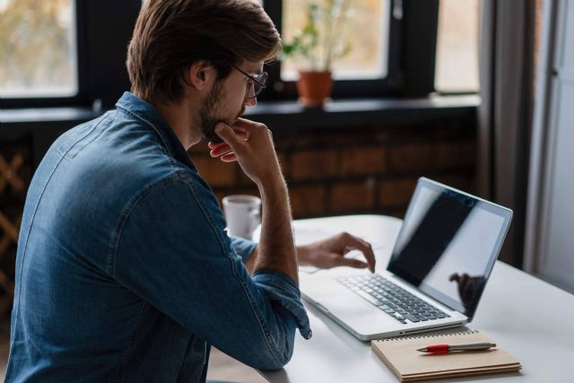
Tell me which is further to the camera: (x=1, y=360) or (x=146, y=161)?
(x=1, y=360)

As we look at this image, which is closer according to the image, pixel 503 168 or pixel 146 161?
pixel 146 161

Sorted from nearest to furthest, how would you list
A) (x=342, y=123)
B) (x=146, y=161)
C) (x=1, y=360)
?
(x=146, y=161) < (x=1, y=360) < (x=342, y=123)

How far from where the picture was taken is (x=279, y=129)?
3.09m

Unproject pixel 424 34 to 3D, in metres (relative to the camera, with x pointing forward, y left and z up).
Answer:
(3.56, -0.66, 0.75)

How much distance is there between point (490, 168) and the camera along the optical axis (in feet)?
11.3

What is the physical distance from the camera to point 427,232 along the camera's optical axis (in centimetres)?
154

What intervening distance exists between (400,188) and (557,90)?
85 cm

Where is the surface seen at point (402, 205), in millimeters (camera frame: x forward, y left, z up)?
(3475, -536, -67)

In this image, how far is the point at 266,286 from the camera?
3.80 ft

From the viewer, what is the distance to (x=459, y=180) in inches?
141

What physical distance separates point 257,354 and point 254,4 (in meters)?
0.55

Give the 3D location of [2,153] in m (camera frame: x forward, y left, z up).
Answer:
(2.76, 1.05, 0.14)

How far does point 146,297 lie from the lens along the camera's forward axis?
1025 mm

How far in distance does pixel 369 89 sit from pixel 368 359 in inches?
99.4

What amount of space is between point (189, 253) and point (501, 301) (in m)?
0.73

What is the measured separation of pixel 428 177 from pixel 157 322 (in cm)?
259

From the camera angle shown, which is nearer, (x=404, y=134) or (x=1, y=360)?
(x=1, y=360)

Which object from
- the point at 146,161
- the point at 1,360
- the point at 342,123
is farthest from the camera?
the point at 342,123

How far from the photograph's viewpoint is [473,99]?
3.63 metres

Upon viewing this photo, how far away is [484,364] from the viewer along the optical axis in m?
1.16

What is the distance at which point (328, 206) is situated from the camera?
10.9ft

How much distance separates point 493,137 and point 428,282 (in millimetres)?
2105
